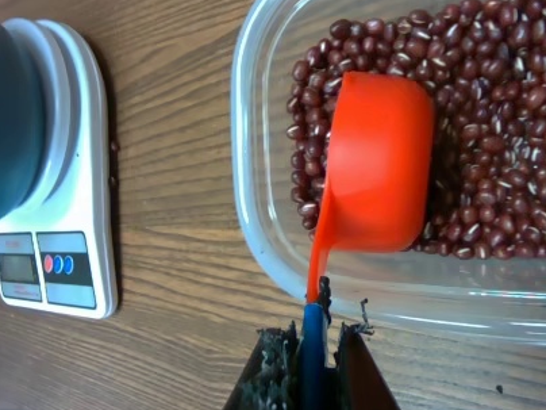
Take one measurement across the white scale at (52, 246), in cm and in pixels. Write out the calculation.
Physical size ≈ 21.3 cm
Edge pixels: (39, 20), (56, 312)
Size in the image = sqrt((56 - 39)^2 + (312 - 20)^2) = 292 px
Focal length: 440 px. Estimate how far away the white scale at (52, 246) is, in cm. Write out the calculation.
Depth = focal length * physical size / size in the image = 440 * 21.3 / 292 = 32.1 cm
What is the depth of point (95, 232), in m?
0.30
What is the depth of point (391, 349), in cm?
20.3
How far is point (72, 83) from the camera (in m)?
0.29
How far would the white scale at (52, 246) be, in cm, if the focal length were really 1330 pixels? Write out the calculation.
Depth = focal length * physical size / size in the image = 1330 * 21.3 / 292 = 97.0 cm
